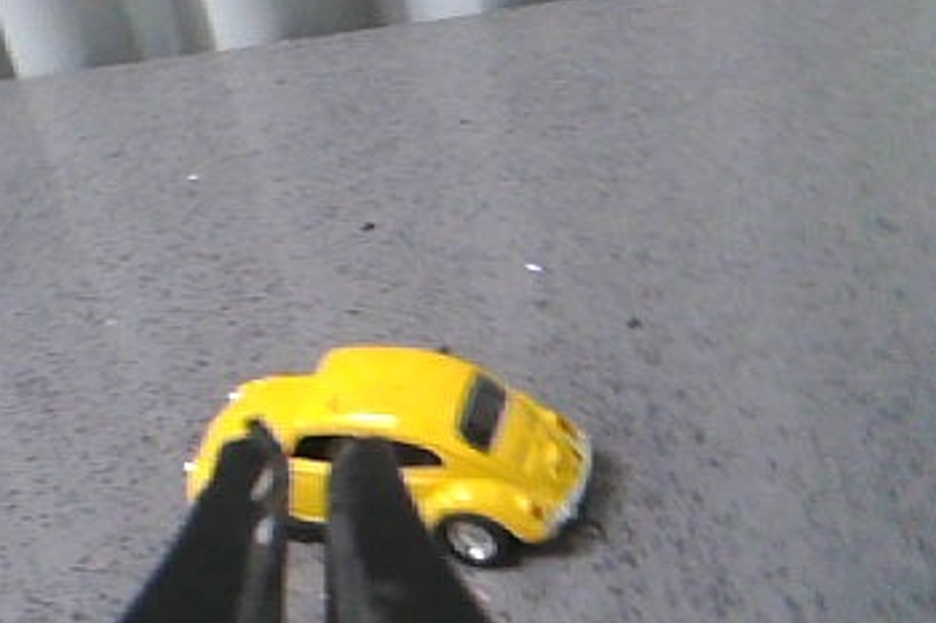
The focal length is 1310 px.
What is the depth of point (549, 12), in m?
0.649
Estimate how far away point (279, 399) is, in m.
0.360
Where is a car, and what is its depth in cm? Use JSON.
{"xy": [493, 466], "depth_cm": 32.4}
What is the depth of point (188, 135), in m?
0.619
